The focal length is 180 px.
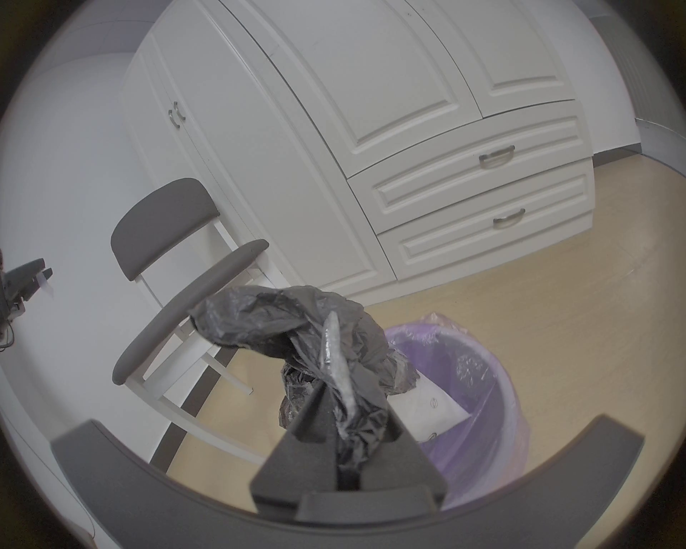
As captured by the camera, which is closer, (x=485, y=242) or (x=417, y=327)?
(x=417, y=327)

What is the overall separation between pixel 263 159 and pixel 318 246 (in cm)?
33.0

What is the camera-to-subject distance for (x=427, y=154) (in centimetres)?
39.0

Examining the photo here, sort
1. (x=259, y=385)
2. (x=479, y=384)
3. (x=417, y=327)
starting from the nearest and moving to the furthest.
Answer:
(x=479, y=384) < (x=417, y=327) < (x=259, y=385)

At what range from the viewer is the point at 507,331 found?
0.347 metres

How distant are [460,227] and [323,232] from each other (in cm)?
41.6

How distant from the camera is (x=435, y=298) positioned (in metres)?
0.576

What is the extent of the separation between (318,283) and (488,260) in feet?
1.994

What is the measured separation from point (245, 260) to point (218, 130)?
0.539 metres

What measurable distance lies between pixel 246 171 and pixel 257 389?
80.3 centimetres

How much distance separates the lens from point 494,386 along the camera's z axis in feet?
0.420

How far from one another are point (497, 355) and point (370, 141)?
1.954 ft

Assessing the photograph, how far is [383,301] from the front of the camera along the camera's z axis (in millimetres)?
705

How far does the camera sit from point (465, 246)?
500 mm

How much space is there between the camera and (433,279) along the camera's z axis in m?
0.597

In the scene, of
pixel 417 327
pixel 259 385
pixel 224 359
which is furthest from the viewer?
pixel 224 359

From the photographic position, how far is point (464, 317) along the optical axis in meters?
0.457

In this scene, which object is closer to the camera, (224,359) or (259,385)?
(259,385)

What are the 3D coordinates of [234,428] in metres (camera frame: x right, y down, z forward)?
(-0.400, 0.562, 0.497)

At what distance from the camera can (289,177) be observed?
19.66 inches

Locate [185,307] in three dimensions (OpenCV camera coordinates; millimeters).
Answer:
(-237, 49, 225)

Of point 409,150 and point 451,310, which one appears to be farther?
point 451,310

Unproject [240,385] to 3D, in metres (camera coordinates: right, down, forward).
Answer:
(-0.400, 0.431, 0.601)
